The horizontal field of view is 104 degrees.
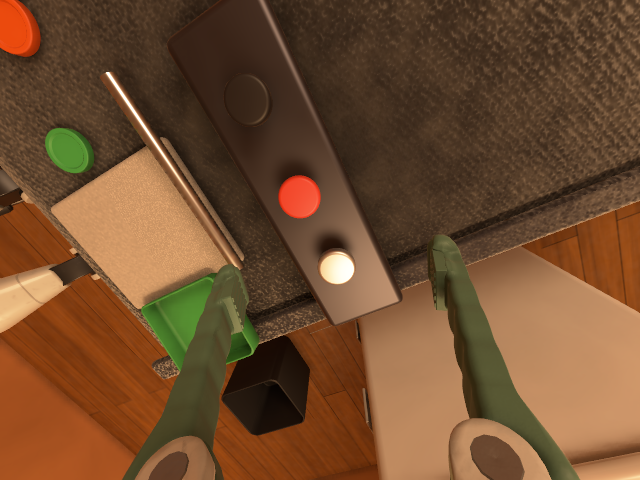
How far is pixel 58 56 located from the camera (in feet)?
0.921

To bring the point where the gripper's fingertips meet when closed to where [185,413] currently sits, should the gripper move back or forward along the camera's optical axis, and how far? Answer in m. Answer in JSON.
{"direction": "back", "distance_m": 0.095}

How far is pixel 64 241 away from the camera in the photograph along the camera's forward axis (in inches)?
46.87

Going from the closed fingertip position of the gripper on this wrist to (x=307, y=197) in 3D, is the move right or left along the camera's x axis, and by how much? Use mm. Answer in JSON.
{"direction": "left", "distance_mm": 21}

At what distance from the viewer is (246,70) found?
9.66 inches

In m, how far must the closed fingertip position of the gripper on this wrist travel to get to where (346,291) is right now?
0.163

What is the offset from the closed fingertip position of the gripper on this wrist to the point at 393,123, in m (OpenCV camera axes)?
(0.075, -0.154, 0.111)

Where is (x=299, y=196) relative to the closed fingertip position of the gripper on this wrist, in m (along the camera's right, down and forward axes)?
(-0.030, -0.065, 0.082)

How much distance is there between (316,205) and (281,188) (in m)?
0.039

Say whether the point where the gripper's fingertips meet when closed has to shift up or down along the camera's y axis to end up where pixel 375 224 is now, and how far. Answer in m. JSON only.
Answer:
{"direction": "up", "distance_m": 0.041}

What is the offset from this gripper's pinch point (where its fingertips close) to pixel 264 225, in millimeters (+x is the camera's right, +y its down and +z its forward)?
(-84, -41, 165)

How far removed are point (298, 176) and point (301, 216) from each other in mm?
41

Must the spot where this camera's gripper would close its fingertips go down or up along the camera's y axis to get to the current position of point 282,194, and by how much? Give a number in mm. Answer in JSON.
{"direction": "up", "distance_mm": 68}

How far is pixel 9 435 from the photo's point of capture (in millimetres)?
1332

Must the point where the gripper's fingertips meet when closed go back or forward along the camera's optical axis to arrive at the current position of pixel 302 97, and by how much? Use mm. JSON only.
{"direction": "forward", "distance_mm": 76}

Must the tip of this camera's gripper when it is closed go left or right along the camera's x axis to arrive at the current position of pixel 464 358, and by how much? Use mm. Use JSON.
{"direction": "right", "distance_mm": 39}

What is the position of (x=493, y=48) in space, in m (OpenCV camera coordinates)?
(0.177, -0.195, 0.257)

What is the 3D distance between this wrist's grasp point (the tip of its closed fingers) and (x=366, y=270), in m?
0.151

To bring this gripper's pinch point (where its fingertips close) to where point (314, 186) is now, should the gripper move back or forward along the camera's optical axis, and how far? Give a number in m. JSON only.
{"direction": "forward", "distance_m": 0.078}

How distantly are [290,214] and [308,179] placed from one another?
0.041m
